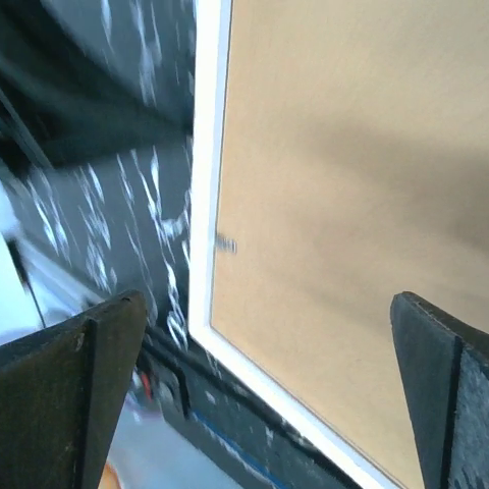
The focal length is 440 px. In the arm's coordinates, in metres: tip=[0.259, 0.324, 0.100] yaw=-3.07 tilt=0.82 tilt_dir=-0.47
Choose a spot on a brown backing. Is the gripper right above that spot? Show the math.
Brown backing: pixel (473, 147)
Going straight down, the gripper lands at: (389, 226)
Gap right in the picture ≈ 0.031 m
Gap up in the picture ≈ 0.042 m
Picture right, in the arm's axes = (cos(yaw), sin(yaw)) = (cos(-3.07), sin(-3.07)) = (-0.997, -0.072)
Picture up, in the arm's axes = (-sin(yaw), cos(yaw)) = (0.072, -0.997)
Move = gap right · picture right + gap up · picture up = 0.031 · (-0.997, -0.072) + 0.042 · (0.072, -0.997) = (-0.028, -0.044) m
Target = tip + move = (0.259, 0.324) + (-0.028, -0.044) = (0.231, 0.280) m
Length of the move = √((-0.028)² + (-0.044)²) = 0.052 m
Lined up (within 0.02 m)? 0.052 ≥ 0.02, so no
